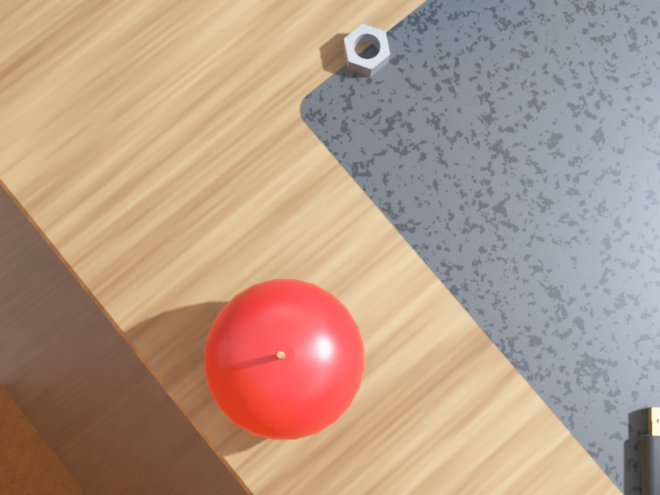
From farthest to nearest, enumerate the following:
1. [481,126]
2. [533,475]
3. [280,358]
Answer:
[481,126], [533,475], [280,358]

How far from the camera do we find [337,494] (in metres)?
0.369

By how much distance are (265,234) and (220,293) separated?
0.033 meters

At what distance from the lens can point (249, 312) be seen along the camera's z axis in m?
0.327

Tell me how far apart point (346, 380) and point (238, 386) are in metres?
0.041

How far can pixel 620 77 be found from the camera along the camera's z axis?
15.80 inches

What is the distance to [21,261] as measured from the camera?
3.411ft

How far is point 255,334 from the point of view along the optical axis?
1.056ft

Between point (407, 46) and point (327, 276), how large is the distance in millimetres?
116

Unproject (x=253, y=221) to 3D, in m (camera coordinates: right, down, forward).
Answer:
(-0.035, -0.012, 0.388)

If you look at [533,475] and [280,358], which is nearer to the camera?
[280,358]

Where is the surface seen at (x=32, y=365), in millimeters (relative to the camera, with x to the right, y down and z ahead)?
(-354, 141, 1019)

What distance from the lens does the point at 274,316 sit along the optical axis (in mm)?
324

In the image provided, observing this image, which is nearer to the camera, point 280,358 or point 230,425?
point 280,358

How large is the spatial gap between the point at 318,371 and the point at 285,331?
20 mm

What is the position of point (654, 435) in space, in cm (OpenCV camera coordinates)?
(13.9, 8.0, 36.6)

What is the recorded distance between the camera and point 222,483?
1000 mm

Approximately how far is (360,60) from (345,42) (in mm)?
11

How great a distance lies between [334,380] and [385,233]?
0.088 m

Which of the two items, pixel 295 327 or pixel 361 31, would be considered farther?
pixel 361 31

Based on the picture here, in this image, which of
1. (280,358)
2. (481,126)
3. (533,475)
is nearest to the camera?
(280,358)

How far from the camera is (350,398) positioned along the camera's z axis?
1.102ft

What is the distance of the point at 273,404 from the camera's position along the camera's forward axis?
32.0 cm
